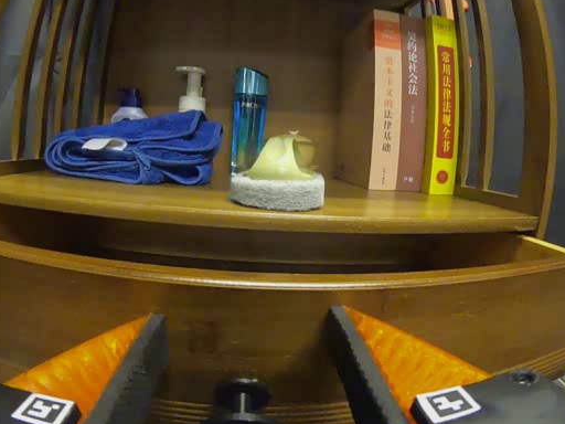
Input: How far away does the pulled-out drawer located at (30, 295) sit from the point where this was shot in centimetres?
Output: Approx. 13.8 cm
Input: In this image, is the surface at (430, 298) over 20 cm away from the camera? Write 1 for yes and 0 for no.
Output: 0
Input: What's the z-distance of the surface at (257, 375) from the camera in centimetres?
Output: Approx. 15.2 cm
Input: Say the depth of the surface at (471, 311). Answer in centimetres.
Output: Approx. 16.3 cm
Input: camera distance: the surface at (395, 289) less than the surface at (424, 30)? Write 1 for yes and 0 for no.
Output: 1
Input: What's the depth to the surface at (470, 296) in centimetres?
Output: Approx. 16.1 cm
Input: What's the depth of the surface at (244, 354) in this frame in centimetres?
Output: Approx. 15.0 cm
